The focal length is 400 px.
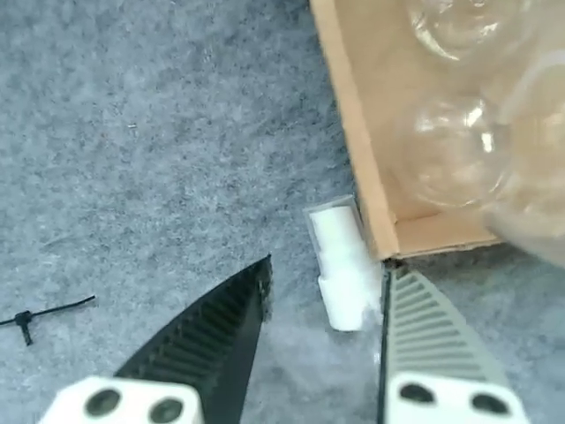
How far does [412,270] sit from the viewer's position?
121 mm

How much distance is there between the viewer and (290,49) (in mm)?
136

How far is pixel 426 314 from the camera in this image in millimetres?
99

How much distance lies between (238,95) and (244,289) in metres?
0.07

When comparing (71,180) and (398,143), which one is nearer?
(398,143)

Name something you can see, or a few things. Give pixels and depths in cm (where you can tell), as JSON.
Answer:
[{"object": "box wall", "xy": [362, 176], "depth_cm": 9.8}, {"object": "black cable tie", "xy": [44, 312]}]

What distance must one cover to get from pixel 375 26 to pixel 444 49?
2.3 cm

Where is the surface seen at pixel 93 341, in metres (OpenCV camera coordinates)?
(-0.077, 0.053, 0.164)

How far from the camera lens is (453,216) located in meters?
0.13

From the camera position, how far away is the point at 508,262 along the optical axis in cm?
13.7

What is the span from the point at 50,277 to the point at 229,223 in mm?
78

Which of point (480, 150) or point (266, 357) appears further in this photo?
point (266, 357)

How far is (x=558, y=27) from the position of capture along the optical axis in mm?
123

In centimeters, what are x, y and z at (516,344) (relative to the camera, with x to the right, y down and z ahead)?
(8.3, 4.7, 14.1)

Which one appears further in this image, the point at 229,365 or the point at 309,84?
the point at 309,84

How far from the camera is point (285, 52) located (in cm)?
13.6

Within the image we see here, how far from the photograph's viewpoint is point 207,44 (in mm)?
139

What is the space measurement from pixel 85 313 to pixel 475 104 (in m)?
0.16
